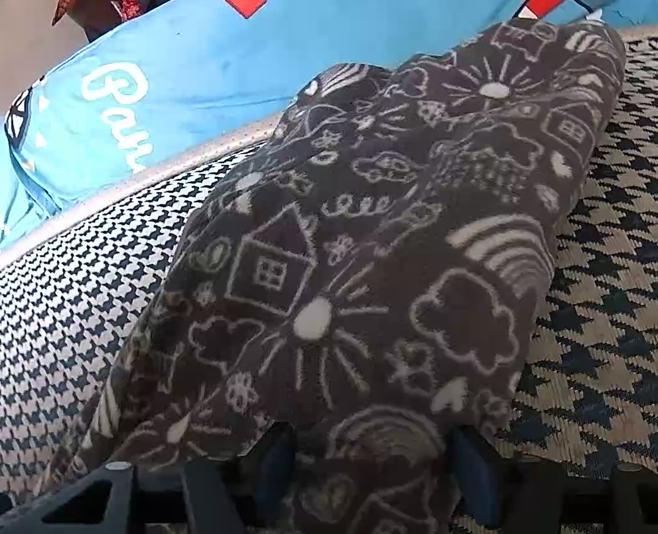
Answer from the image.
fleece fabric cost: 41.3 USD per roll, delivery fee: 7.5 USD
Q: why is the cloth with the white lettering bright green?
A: It isn't green, it's light blue.
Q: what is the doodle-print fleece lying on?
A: It's lying on the woven surface with a dark and light houndstooth-like pattern.
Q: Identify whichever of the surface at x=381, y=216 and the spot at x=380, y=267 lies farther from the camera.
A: The surface at x=381, y=216
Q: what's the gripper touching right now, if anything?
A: It looks to be at the near end of the grey fleece with white doodles, with the fabric between its two fingers.
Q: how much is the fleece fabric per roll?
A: 41.3 USD per roll
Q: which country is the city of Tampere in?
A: Tampere is in Finland.
